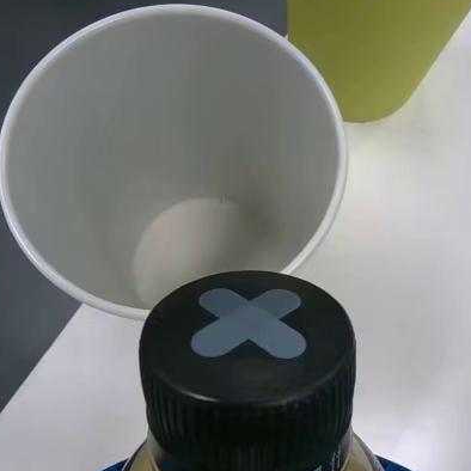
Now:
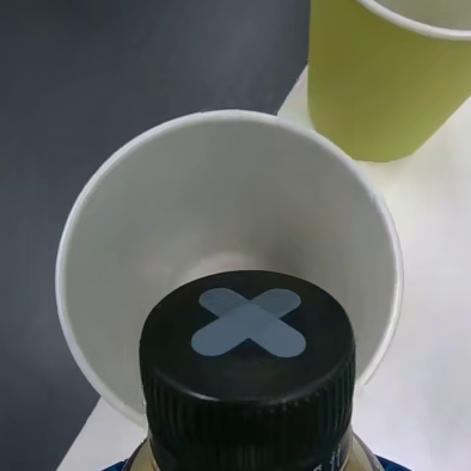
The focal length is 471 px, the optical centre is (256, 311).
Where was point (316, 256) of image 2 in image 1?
[280, 189]
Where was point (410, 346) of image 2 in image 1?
[378, 299]
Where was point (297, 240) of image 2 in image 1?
[263, 176]
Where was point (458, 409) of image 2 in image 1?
[424, 365]
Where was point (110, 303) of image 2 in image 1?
[62, 201]
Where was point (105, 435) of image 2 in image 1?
[62, 370]
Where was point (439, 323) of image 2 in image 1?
[408, 279]
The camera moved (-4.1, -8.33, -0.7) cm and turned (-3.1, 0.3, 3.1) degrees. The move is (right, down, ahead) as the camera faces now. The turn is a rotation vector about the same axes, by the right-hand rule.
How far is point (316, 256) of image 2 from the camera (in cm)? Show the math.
Same point in image 1: (280, 189)
Lens distortion: small
With the camera's turn undone = (280, 189) rotated by (3.1, -0.3, -3.1) degrees = (270, 160)
Parallax in y = 160 - 256 = -96 px
Pixels from centre = 160 - 311 = -151 px
Depth = (focal length * move down - pixels from centre * move ahead) / parallax = (471 * (-8.33) - (-151) * (-0.7)) / (-96) = (-3923.43 - 105.7) / (-96) = -4029.13 / (-96) = 42.0 cm
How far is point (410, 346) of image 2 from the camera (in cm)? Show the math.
Same point in image 1: (378, 299)
Lens distortion: small
With the camera's turn undone = (378, 299) rotated by (3.1, -0.3, -3.1) degrees = (374, 267)
Parallax in y = 267 - 346 = -79 px
Pixels from centre = 267 - 311 = -44 px
Depth = (focal length * move down - pixels from centre * move ahead) / parallax = (471 * (-8.33) - (-44) * (-0.7)) / (-79) = (-3923.43 - 30.8) / (-79) = -3954.23 / (-79) = 50.1 cm
